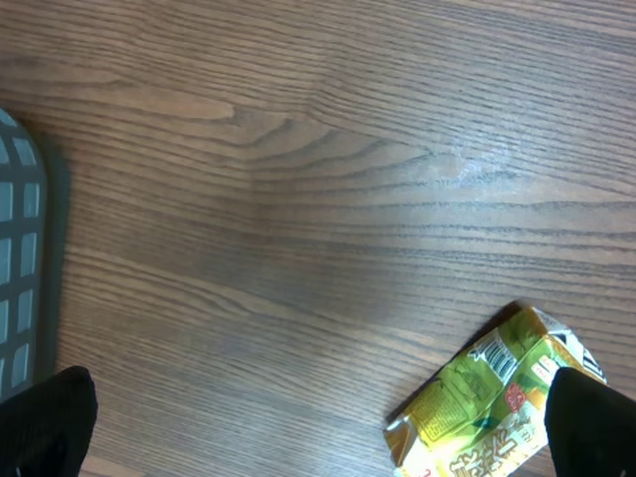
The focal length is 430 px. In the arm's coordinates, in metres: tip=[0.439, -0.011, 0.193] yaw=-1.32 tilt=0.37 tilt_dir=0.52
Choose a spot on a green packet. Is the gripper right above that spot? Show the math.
Green packet: pixel (465, 432)
Spot straight below the gripper: (341, 259)
Error right in the picture ≈ 0.078 m
Error up in the picture ≈ -0.097 m
Picture right, in the arm's axes = (cos(yaw), sin(yaw)) = (cos(-1.32), sin(-1.32)) = (0.248, -0.969)
Picture up, in the arm's axes = (-sin(yaw), cos(yaw)) = (0.969, 0.248)
Move = error right * picture right + error up * picture up = 0.078 * (0.248, -0.969) + (-0.097) * (0.969, 0.248) = (-0.075, -0.100) m
Target = tip + move = (0.439, -0.011) + (-0.075, -0.100) = (0.364, -0.111) m
Length of the move = sqrt((-0.075)^2 + (-0.100)^2) = 0.125 m
Lined up (within 0.02 m)? 0.125 >= 0.02, so no
